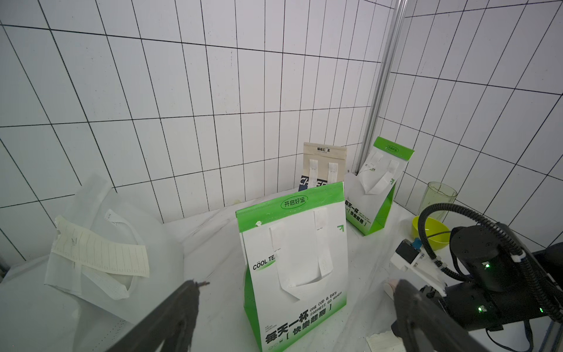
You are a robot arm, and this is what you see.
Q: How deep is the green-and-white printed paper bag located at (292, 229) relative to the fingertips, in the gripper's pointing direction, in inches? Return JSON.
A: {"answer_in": 7.4}
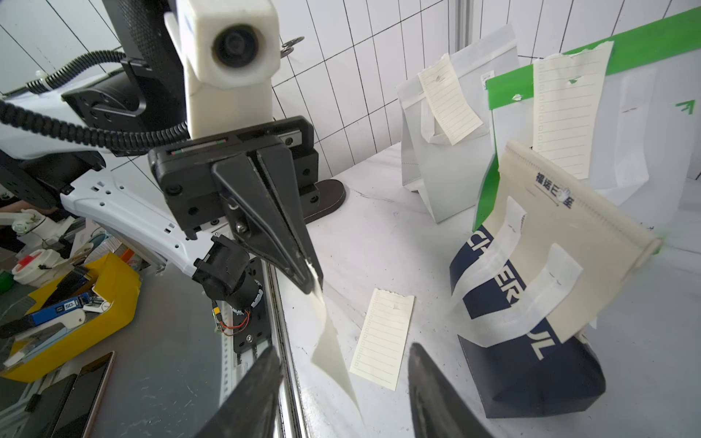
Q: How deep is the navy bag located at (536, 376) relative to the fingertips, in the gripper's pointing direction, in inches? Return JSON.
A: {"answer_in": 2.7}
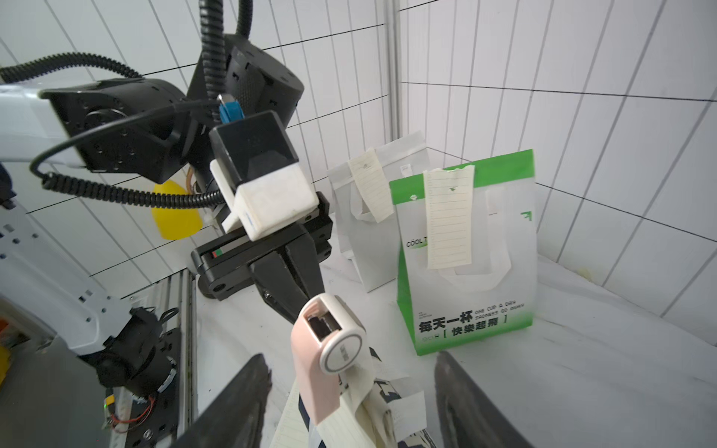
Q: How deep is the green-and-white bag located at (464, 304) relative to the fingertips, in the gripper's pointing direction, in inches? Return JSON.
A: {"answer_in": 9.1}
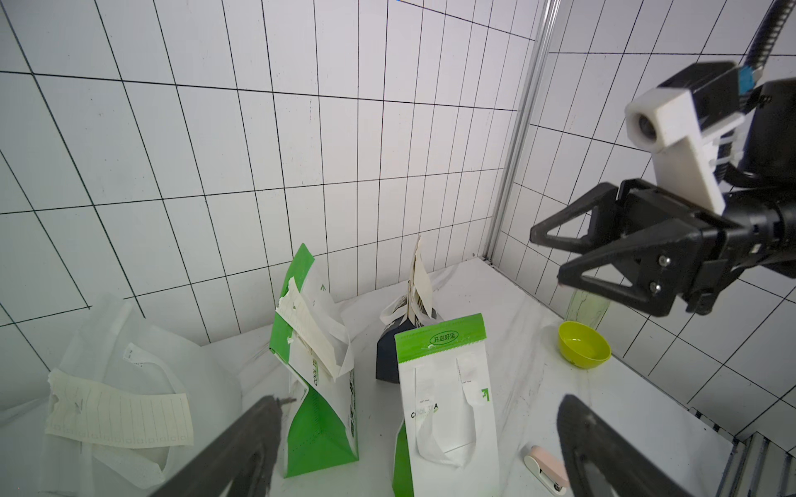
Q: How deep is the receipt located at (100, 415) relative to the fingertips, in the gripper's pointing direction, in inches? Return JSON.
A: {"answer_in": 4.2}
